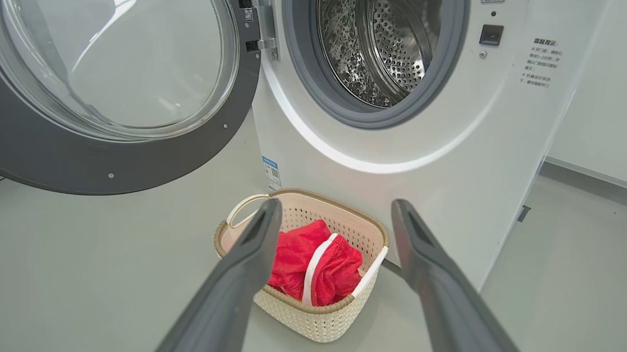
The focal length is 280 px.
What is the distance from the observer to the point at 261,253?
0.283 feet

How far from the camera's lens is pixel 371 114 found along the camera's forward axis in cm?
46.6

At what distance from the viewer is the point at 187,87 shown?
0.47m

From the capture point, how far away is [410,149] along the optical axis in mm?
438

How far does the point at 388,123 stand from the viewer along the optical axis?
0.45 metres

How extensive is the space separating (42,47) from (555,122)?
0.59 metres

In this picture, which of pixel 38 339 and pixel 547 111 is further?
pixel 38 339

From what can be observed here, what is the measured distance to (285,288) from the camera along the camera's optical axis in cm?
46.8

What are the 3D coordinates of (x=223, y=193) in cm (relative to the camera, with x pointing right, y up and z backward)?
(-26.4, -5.3, -83.9)

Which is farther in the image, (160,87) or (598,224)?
(598,224)

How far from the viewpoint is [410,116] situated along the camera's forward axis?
1.384ft

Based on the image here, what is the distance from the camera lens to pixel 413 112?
415mm

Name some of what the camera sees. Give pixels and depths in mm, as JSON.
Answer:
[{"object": "white washing machine", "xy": [394, 148], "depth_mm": 460}, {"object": "washing machine door", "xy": [102, 85], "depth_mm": 398}]

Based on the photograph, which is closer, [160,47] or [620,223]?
[160,47]

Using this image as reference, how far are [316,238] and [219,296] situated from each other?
0.44 meters

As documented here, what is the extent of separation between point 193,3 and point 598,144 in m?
0.97

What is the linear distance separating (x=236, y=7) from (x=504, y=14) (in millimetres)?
396

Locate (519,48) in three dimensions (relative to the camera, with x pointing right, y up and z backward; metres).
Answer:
(0.209, 0.130, -0.285)
